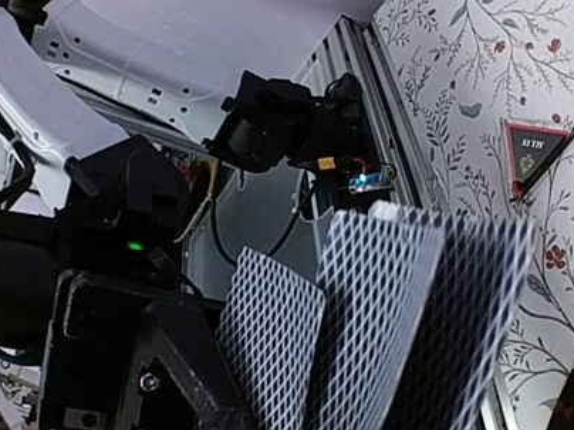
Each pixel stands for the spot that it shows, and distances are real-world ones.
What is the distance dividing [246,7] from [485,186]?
422mm

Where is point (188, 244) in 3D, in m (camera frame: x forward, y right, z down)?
(0.956, -0.197, 0.060)

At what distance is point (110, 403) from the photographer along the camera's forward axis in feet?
0.540

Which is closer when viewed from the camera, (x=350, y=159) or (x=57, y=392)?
(x=57, y=392)

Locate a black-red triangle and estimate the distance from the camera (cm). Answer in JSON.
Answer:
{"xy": [536, 151], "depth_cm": 29.7}

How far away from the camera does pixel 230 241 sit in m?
0.750

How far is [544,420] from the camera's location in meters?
0.245

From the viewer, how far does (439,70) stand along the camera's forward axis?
0.416 meters

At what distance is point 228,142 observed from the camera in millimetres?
442

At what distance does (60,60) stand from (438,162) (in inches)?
13.35

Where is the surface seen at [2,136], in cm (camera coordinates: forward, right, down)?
(29.4, -19.8, -5.0)

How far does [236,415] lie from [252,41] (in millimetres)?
628

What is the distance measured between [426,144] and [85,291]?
13.09 inches

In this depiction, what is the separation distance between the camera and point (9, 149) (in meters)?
0.296

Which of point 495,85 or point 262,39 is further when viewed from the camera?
point 262,39

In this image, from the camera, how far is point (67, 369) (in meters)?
0.158

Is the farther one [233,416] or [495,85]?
[495,85]

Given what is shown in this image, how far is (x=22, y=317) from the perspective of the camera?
205mm
